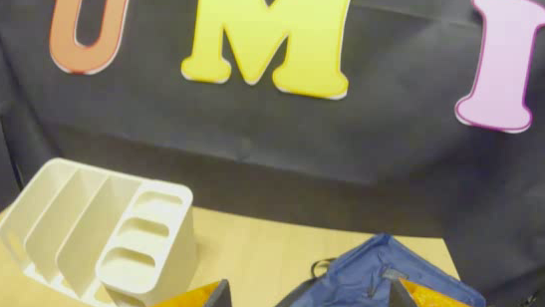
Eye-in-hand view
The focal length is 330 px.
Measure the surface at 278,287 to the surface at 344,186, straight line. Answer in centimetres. It comes to 26.2 centimetres.
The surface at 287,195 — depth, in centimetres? Depth: 69.4 centimetres.
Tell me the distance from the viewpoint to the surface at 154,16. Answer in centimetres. The surface at 154,16 sits about 60.0 centimetres away.
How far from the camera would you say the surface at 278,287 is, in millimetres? 564 millimetres, roughly.
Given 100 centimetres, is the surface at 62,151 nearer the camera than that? Yes
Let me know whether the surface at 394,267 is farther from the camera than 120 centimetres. No
